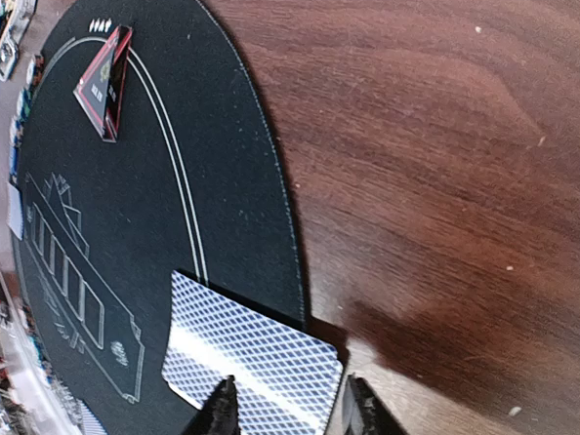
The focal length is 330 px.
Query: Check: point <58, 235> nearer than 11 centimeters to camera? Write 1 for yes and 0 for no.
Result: 0
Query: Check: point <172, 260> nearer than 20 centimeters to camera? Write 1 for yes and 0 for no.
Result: 1
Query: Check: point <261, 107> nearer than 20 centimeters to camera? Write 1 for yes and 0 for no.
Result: 1
